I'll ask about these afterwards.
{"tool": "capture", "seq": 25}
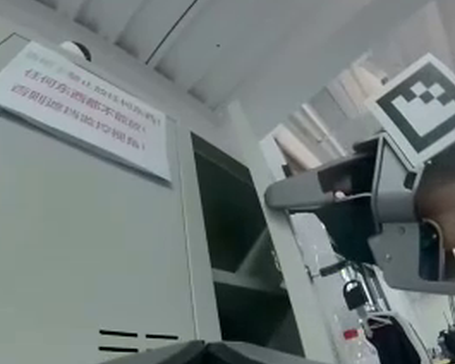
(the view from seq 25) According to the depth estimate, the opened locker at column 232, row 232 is sixty-five centimetres from the camera.
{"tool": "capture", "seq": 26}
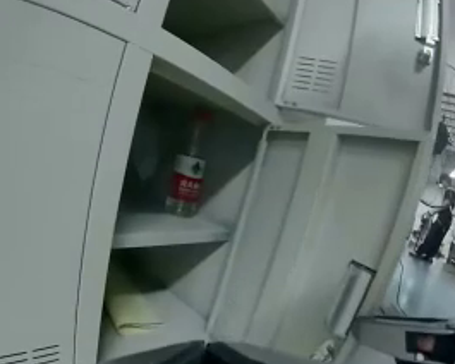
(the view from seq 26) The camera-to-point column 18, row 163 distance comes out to seventeen centimetres.
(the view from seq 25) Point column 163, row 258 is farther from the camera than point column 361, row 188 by four centimetres.
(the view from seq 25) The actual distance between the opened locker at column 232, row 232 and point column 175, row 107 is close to ninety-three centimetres.
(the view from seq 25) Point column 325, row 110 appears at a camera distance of four hundred fifty-two centimetres.
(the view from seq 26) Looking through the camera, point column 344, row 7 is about forty-one centimetres away.
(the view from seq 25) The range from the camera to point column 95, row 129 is twenty-six centimetres.
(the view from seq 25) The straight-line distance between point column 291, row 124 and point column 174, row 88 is three hundred thirty-three centimetres.
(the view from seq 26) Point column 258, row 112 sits thirty-nine centimetres from the camera.
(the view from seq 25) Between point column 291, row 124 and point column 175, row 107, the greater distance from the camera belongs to point column 291, row 124.
